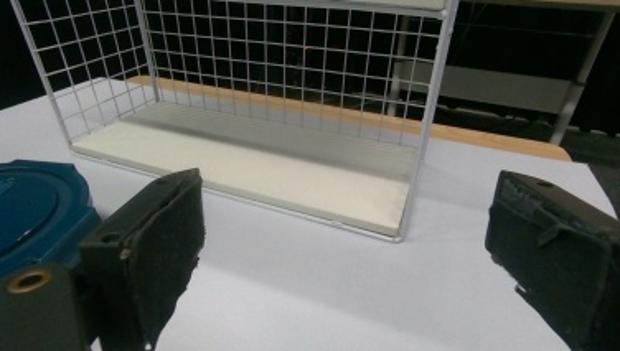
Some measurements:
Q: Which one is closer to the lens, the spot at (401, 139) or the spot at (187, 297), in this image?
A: the spot at (187, 297)
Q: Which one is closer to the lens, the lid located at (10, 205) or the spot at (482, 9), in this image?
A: the lid located at (10, 205)
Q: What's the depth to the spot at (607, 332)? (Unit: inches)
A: ~2.6 inches
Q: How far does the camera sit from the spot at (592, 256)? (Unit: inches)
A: ~2.5 inches
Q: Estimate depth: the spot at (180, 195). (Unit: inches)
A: ~3.3 inches
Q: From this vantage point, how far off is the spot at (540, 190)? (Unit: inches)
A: ~3.2 inches
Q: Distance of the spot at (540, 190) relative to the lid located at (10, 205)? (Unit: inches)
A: ~11.7 inches
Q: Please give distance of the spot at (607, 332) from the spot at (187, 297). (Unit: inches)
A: ~10.0 inches
